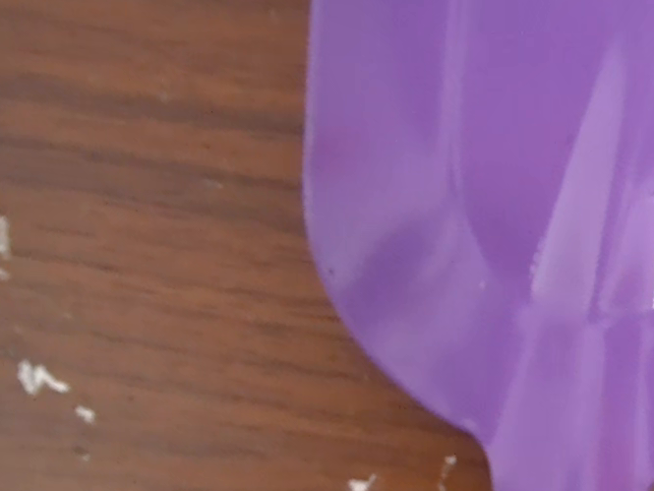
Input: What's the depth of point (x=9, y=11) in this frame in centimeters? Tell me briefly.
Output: 9.8 cm, roughly.
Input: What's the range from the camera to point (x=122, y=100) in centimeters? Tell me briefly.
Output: Approximately 9.5 cm.
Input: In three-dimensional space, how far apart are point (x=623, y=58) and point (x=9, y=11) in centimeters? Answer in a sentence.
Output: The distance is about 7.5 cm.
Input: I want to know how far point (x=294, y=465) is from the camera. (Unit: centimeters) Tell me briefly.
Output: Depth: 9.0 cm.
